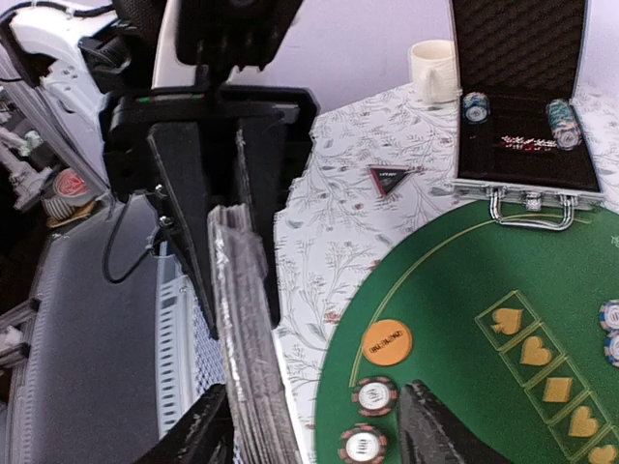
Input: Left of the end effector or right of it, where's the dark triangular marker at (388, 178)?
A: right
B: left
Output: A
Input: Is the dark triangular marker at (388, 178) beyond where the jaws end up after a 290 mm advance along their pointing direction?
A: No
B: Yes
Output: B
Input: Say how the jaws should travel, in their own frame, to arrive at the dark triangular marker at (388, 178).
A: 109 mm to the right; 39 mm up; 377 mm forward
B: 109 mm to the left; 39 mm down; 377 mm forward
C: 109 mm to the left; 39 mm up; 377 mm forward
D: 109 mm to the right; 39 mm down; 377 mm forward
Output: D
